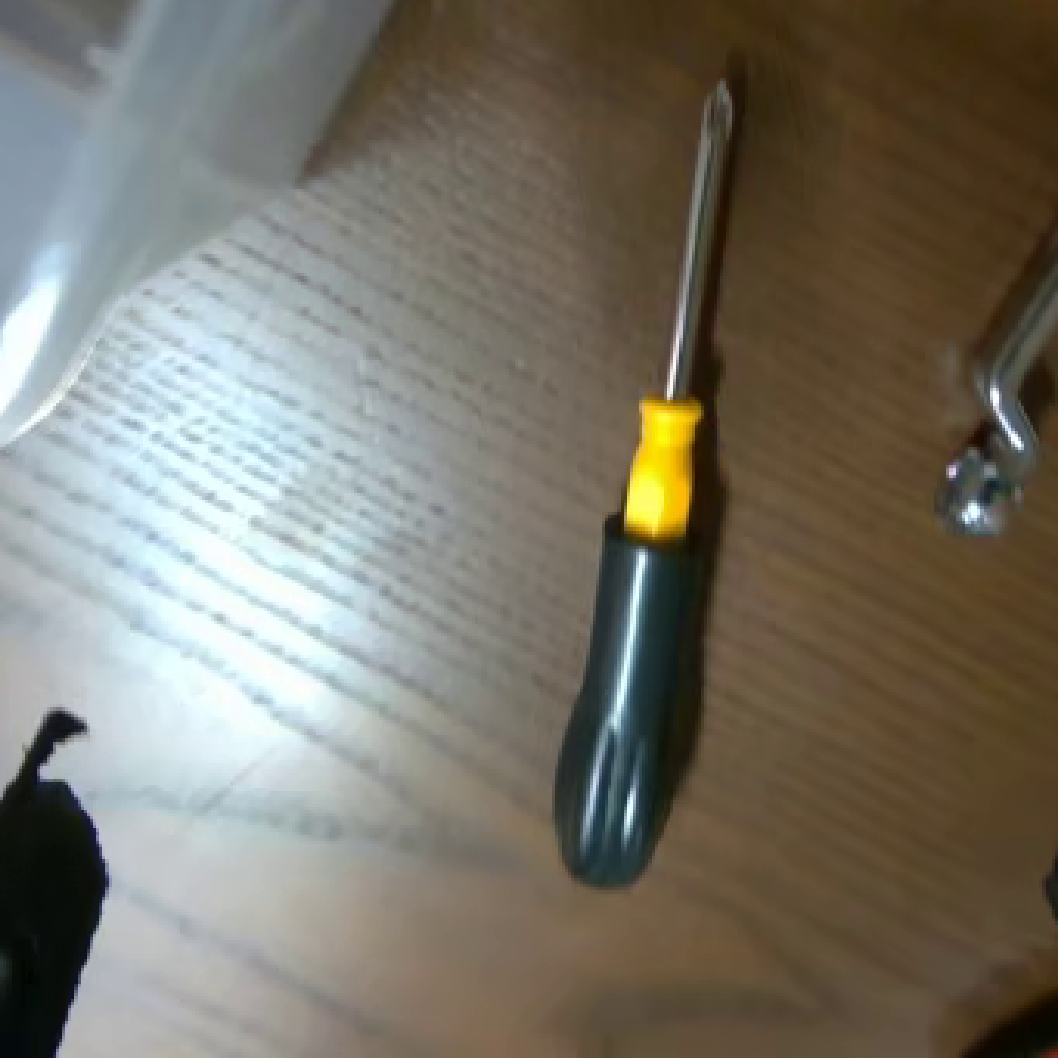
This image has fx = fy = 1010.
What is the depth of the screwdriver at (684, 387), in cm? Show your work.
Real size ≈ 14.6 cm
Edge pixels: (594, 885), (735, 110)
Size in pixels = √((735 - 594)² + (885 - 110)²) = 788 px
Distance from the camera = focal length × real size / size in pixels = 1010 × 14.6 / 788 = 18.7 cm
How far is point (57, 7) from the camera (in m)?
0.162
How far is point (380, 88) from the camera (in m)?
0.164
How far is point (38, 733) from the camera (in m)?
0.216
